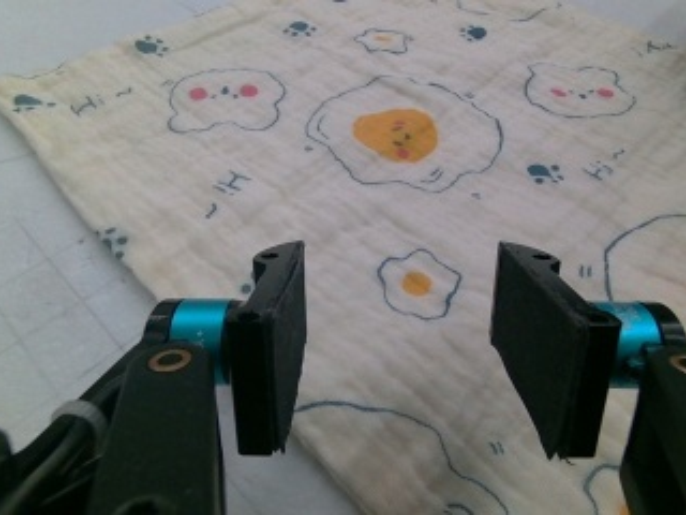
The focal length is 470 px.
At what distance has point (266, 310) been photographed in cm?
7.4

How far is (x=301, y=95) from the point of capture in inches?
8.82

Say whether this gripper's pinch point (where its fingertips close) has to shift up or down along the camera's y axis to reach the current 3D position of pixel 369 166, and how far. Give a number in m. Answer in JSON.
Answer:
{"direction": "up", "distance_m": 0.045}

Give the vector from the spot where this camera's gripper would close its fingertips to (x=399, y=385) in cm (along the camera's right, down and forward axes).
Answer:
(0.4, 3.0, 2.3)

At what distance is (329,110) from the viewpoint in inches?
8.56

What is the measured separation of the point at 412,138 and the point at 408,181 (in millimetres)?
28

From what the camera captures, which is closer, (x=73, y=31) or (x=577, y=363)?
(x=577, y=363)

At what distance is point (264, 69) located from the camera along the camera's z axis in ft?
0.777

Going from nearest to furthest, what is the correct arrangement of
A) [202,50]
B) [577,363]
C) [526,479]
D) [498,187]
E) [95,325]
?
[577,363], [526,479], [95,325], [498,187], [202,50]

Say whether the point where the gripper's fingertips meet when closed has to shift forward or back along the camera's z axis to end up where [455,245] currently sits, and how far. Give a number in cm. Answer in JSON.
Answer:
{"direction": "forward", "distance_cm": 5.6}

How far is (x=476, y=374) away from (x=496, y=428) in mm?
16

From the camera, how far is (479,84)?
0.235m

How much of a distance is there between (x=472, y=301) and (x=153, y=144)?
0.145 meters

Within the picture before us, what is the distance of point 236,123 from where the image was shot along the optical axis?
0.209 meters

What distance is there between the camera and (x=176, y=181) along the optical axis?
0.185 m

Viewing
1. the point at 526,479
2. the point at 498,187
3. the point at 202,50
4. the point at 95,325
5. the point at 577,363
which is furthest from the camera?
the point at 202,50

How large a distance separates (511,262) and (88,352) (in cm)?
12.2

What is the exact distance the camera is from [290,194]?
18.3cm

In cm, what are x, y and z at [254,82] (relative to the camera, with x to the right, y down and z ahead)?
(-4.4, -8.6, 23.0)

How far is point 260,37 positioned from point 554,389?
24.4 centimetres

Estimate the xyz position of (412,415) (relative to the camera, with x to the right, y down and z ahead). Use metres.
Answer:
(0.020, 0.044, 0.131)

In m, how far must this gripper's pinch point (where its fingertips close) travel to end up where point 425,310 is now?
0.042

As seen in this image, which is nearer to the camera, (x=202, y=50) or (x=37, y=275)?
(x=37, y=275)

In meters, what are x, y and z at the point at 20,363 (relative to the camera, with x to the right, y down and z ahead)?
(-0.094, 0.031, 0.137)

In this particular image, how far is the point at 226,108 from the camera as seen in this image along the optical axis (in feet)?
0.708

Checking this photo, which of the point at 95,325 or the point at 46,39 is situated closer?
the point at 95,325

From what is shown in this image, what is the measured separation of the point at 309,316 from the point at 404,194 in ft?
0.217
